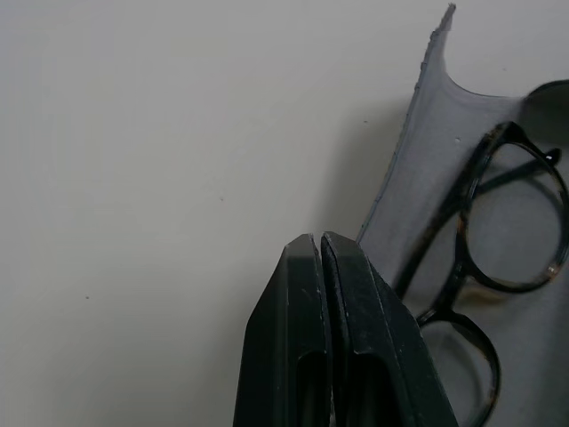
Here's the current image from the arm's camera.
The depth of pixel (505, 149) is 13 cm.
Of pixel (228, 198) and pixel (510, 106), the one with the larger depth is pixel (228, 198).
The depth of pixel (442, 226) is 13 cm.
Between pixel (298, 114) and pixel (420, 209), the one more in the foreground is pixel (420, 209).
